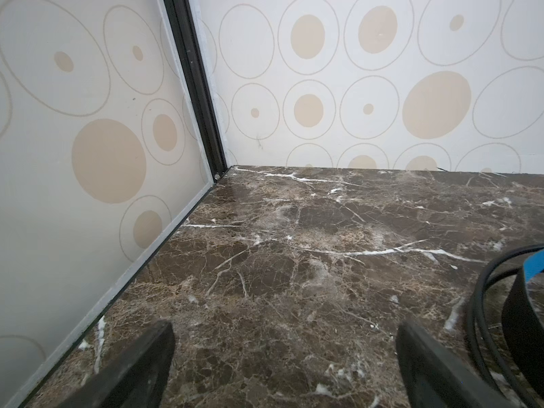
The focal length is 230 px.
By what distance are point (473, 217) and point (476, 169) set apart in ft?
0.600

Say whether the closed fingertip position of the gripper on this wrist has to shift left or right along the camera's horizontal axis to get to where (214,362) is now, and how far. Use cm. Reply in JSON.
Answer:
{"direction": "left", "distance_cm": 5.3}

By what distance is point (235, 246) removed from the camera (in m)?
0.306

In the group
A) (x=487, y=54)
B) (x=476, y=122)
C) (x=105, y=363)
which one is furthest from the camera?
(x=476, y=122)

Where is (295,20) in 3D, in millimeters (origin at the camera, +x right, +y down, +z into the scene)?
(40, -285, 378)

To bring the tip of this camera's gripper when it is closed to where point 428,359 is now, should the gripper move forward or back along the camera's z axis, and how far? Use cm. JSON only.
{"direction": "back", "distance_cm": 2.3}

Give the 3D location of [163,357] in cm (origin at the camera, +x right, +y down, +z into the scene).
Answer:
(-4.1, 5.4, 8.9)

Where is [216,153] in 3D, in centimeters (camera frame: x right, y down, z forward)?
(-12.4, -10.5, 52.1)

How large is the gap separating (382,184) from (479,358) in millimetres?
258

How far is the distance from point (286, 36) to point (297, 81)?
6.8cm

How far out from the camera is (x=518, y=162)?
0.387 m

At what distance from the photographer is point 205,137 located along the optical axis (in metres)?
0.499

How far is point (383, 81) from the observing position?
1.270ft

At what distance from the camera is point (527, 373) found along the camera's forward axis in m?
0.159

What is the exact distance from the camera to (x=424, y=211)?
314mm

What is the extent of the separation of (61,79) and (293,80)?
32.7cm

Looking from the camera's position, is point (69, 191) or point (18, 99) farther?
point (69, 191)

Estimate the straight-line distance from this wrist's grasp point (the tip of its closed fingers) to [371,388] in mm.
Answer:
127

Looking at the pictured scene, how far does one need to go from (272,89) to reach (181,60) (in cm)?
17.3

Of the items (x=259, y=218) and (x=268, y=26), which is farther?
(x=268, y=26)

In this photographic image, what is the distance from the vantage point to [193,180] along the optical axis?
19.37 inches

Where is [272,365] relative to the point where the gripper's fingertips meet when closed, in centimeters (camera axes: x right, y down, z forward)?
(-0.4, 7.4, 9.4)

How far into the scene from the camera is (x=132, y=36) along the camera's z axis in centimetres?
34.1

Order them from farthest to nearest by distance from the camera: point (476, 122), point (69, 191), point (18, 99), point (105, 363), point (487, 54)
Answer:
point (476, 122)
point (487, 54)
point (69, 191)
point (18, 99)
point (105, 363)

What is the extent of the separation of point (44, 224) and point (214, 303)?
19.4 cm

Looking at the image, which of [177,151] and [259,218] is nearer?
[259,218]

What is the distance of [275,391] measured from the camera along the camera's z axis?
0.571 ft
